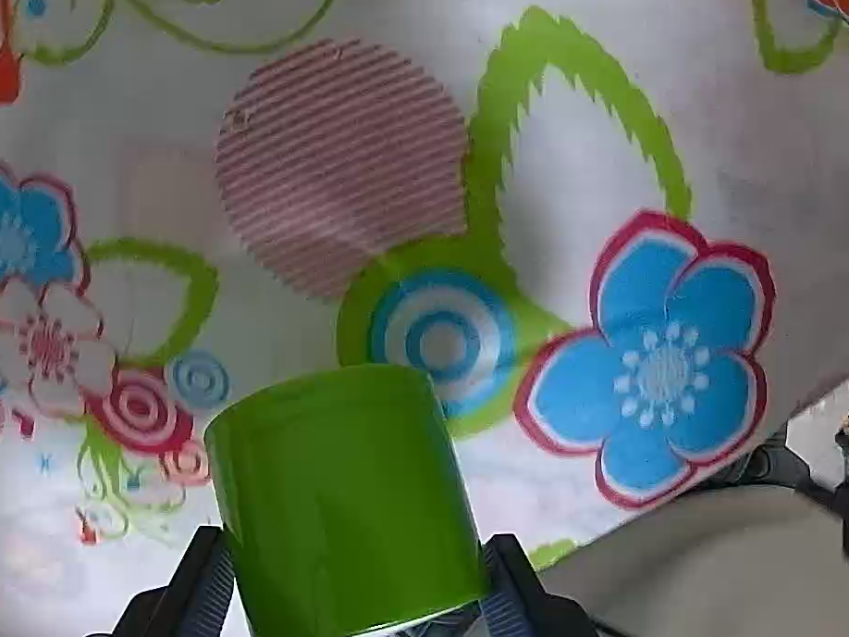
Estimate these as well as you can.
Width-wise, the green cup comes in at 45 mm.
